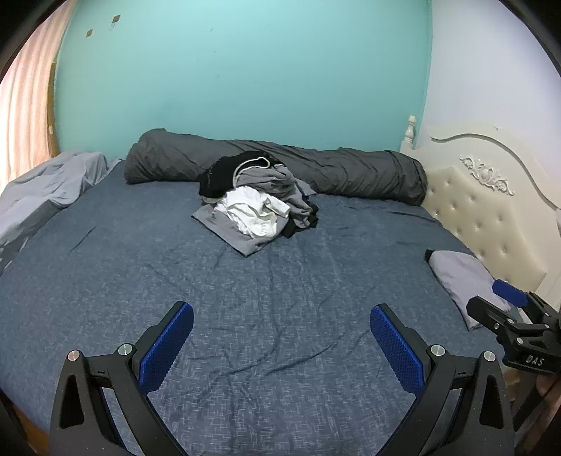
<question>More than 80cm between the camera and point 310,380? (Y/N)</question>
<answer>N</answer>
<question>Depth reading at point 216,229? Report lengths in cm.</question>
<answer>70.0cm</answer>
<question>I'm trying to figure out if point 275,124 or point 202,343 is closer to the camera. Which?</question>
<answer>point 202,343</answer>
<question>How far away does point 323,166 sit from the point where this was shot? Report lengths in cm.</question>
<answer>110.9cm</answer>
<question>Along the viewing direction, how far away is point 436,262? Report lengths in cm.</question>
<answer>66.9cm</answer>
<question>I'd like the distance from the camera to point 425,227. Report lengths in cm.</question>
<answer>94.7cm</answer>
